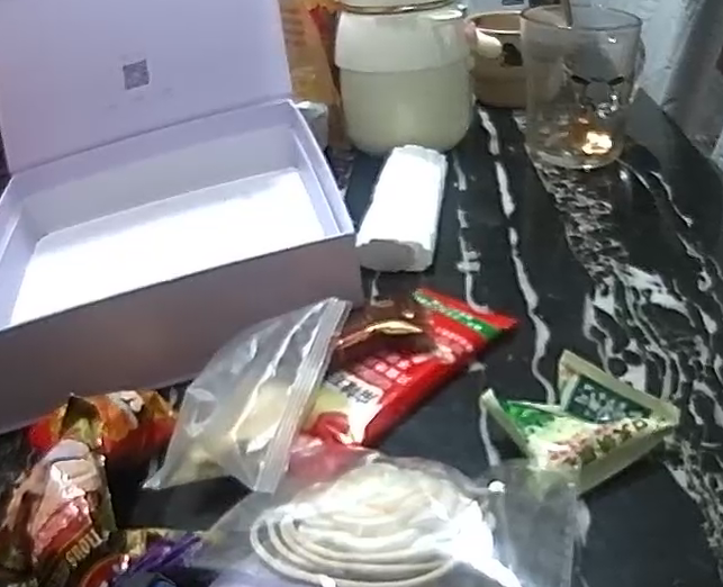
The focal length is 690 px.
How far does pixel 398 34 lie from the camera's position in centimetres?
45.5

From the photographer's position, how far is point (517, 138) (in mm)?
539

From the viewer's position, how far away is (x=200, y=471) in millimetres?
273

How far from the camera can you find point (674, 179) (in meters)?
0.462

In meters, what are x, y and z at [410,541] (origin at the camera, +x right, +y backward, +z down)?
(0.014, -0.201, 0.075)

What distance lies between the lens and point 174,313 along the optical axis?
321 mm

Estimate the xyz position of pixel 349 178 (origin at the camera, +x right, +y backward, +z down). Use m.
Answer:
(-0.010, -0.506, -0.085)

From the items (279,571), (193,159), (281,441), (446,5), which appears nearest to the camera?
(279,571)

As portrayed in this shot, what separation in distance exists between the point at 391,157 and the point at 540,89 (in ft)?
0.378

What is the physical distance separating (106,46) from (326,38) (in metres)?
0.165

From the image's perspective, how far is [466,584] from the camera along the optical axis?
0.184 meters

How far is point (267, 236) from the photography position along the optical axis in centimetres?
44.7

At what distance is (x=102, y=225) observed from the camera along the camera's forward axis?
49.7 cm

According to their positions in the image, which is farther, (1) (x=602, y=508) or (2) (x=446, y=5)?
(2) (x=446, y=5)

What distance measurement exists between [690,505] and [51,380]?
0.299 metres

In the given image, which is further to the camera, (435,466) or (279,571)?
(435,466)

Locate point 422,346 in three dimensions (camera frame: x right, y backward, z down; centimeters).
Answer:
(2.8, -32.2, 2.5)

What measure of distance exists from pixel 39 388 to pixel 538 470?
0.243 meters

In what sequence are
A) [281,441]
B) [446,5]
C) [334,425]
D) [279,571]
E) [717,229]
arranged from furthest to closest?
[446,5], [717,229], [334,425], [281,441], [279,571]

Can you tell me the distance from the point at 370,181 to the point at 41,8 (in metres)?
0.290

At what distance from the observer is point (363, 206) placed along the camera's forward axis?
1.531ft

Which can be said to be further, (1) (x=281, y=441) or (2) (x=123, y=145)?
(2) (x=123, y=145)

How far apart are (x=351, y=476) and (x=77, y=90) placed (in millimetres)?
380
